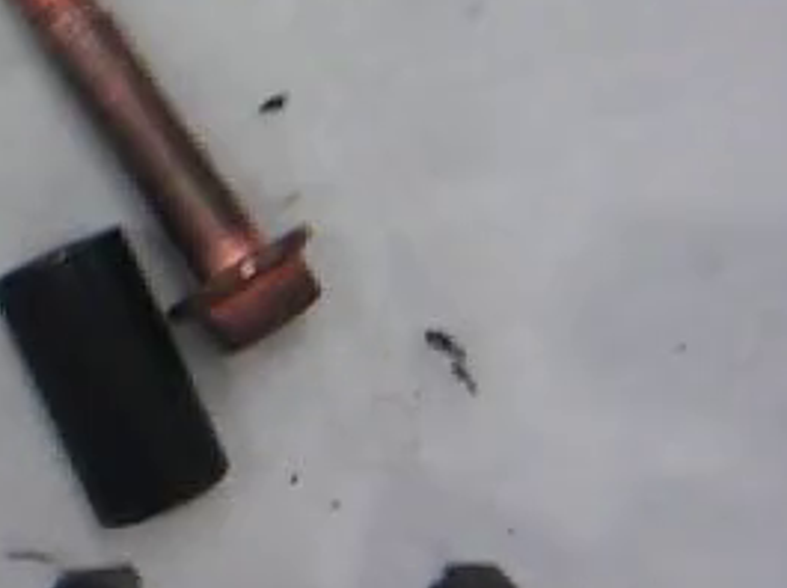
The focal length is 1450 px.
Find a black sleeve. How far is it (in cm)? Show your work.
Pixel: (111, 375)
Opposite edges: (51, 251), (172, 506)
Size in pixels = sqrt((172 - 51)^2 + (506 - 251)^2) = 282 px
Actual size: about 3.5 cm
Depth = focal length * actual size / size in pixels = 1450 * 3.5 / 282 = 18.0 cm
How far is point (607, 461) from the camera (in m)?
0.201
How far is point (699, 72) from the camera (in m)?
0.201
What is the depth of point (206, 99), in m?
0.194
